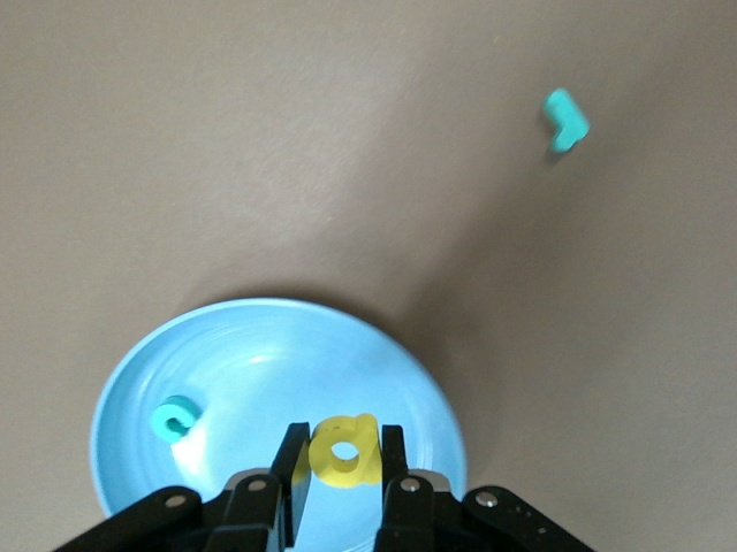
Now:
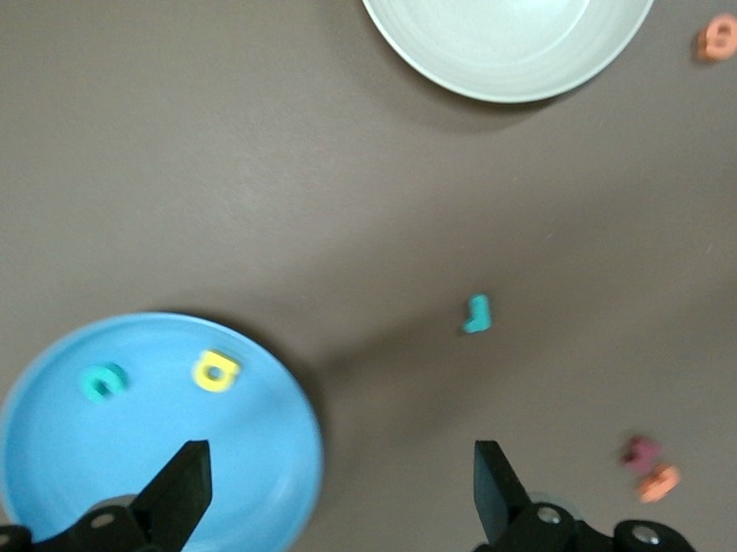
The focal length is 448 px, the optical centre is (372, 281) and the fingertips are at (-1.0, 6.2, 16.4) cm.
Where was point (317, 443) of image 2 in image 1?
[438, 394]
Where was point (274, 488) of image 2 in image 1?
[419, 452]
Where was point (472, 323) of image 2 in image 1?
[562, 135]
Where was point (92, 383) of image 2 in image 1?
[164, 425]
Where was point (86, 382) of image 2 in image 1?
[158, 426]
